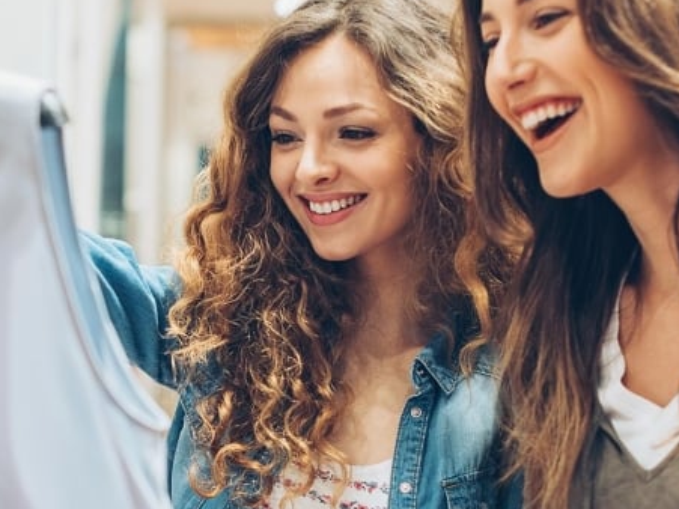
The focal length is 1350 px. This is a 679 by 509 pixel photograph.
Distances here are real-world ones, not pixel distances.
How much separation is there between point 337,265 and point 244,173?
0.15 m

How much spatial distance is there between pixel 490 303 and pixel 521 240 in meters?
0.22

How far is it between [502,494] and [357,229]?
0.32 metres

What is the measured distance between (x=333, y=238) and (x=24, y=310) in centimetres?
69

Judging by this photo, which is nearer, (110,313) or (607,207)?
(607,207)

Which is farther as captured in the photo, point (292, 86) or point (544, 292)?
point (292, 86)

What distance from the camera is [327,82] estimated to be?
1.51 m

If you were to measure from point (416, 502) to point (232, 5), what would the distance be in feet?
17.8

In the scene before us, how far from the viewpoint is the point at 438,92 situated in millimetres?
1510

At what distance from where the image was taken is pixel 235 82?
1.59m

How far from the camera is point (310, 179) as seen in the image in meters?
1.47

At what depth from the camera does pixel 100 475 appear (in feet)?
2.79

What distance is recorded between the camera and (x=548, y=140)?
113 cm

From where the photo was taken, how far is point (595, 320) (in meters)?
1.22

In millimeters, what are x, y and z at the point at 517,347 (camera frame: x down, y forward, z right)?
(87, 1277, 165)

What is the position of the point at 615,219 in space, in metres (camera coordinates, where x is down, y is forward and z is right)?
(-0.03, 1.25, 0.25)

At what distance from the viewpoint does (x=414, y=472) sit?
141 centimetres

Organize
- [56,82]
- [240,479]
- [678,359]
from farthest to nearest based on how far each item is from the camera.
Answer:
[56,82] → [240,479] → [678,359]

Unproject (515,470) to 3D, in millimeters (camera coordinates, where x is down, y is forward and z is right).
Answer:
(208, 1312, 168)

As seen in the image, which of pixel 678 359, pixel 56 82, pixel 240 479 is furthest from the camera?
pixel 56 82

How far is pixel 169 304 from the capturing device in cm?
157

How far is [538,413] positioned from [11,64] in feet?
3.49

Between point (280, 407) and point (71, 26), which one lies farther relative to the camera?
point (71, 26)
